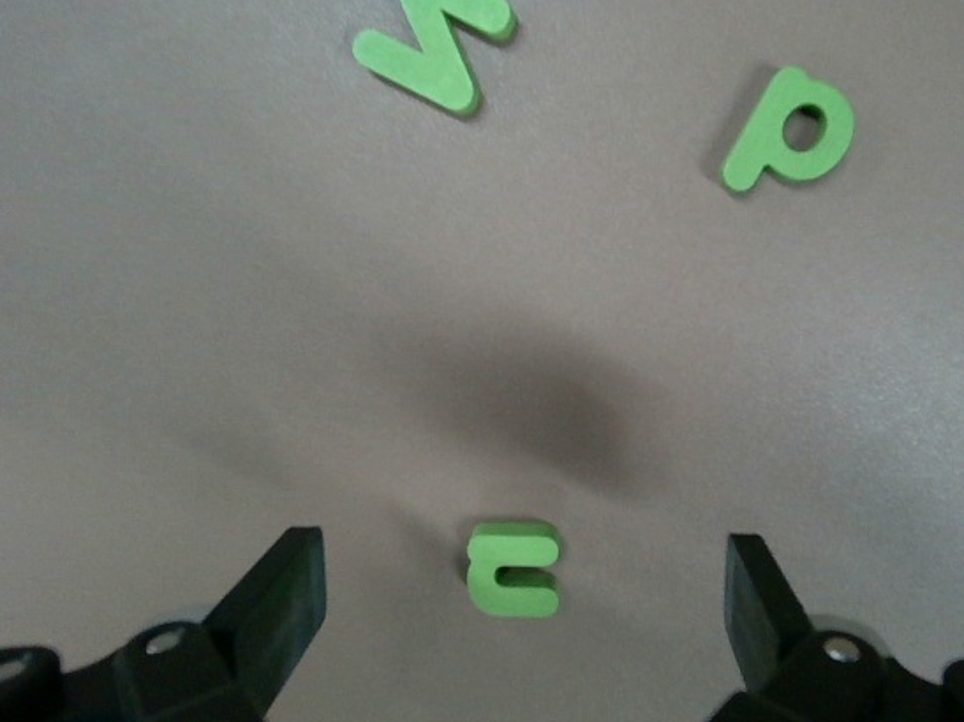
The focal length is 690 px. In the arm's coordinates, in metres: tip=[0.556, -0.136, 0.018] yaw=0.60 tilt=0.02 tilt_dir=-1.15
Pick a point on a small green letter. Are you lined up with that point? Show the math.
Small green letter: pixel (513, 569)
Spot straight below the gripper: (531, 533)
Gap right in the picture: about -0.006 m
Gap up in the picture: about -0.014 m
Picture right, in the arm's axes = (cos(yaw), sin(yaw)) = (cos(0.60), sin(0.60)) = (0.825, 0.565)
Picture up, in the arm's axes = (-sin(yaw), cos(yaw)) = (-0.565, 0.825)
Move = gap right * picture right + gap up * picture up = -0.006 * (0.825, 0.565) + (-0.014) * (-0.565, 0.825) = (0.003, -0.015) m
Goal = tip + move = (0.556, -0.136) + (0.003, -0.015) = (0.559, -0.151) m
Distance to move = sqrt(0.003^2 + (-0.015)^2) = 0.015 m
Lined up (within 0.02 m)? 0.015 < 0.02, so yes
